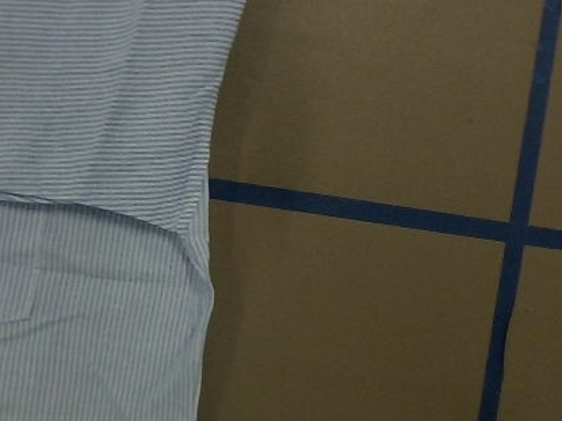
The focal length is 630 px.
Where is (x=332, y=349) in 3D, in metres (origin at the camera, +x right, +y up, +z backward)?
(0.025, -0.068, -0.303)

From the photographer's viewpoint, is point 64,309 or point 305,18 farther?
point 305,18

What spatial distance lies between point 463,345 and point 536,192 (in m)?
0.09

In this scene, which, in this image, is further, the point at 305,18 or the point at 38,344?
the point at 305,18

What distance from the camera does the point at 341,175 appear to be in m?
0.30

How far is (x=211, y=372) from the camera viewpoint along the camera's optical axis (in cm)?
29.5

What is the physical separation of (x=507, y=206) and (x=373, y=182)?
70 millimetres

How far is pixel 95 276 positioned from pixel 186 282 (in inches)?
1.65

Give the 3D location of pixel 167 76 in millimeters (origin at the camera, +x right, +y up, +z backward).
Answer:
(-52, 61, -286)

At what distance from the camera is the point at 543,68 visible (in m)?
0.32

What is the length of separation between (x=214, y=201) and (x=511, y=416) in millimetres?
184

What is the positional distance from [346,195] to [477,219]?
6.8 cm

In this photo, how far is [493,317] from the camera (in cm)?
31.4

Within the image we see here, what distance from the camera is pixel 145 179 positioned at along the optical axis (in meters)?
0.28

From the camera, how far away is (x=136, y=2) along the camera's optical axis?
28.8 cm

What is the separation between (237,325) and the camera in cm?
29.8

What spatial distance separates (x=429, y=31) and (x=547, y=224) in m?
0.11

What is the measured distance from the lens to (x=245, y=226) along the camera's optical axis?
0.981 feet

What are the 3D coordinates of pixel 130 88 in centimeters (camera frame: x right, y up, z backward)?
(-6.8, 5.5, -28.5)

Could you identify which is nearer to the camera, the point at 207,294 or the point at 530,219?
the point at 207,294

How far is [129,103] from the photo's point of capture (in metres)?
0.28
